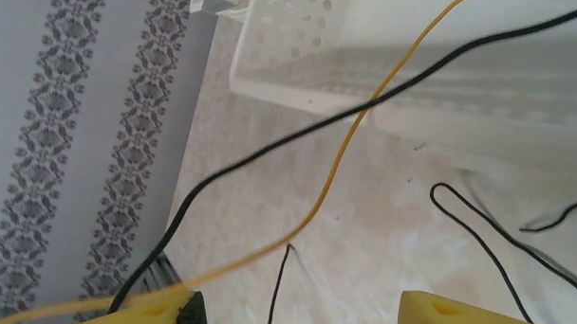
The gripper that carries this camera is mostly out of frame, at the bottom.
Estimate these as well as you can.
Operator: Tell me if the white basket at [340, 6] is further right than the fingers. True or false?
Robot: True.
Operator: Does pointing the jaws straight at the white basket at [340, 6] require an upward or a downward shift in the gripper camera image? Answer in a sentence.
Robot: For the jaws to point directly at the white basket at [340, 6], the camera frame direction is up.
Operator: What forward distance along the gripper's axis separates the fingertips from the white basket at [340, 6]? Answer in a sentence.
Robot: In the gripper's forward direction, the gap from the tips to the white basket at [340, 6] measures 26.3 centimetres.
